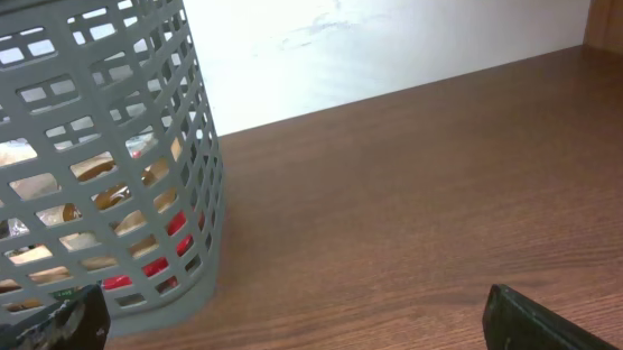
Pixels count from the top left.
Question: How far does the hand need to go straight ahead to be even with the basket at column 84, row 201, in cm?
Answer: 12.3 cm

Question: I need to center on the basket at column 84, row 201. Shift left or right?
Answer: Left

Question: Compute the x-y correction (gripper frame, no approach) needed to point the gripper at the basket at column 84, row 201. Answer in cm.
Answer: Left: 13.4 cm; down: 4.0 cm

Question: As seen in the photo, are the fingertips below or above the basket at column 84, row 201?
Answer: Below

